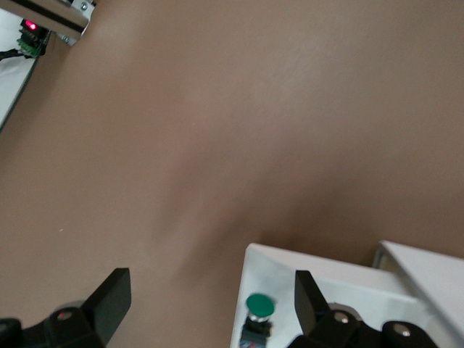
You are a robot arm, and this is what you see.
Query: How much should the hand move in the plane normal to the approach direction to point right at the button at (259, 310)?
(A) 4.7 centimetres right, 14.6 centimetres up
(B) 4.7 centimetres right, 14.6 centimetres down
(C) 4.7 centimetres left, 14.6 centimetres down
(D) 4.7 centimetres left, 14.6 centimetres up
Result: B
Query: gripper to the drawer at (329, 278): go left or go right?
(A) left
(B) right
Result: B
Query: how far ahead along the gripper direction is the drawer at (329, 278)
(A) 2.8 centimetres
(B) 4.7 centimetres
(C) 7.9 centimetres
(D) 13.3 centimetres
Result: D
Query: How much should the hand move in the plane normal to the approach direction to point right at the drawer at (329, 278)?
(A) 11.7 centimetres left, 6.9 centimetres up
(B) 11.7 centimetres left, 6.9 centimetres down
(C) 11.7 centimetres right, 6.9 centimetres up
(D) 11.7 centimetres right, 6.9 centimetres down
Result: D
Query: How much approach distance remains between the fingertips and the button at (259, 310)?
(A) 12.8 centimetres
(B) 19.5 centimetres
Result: B
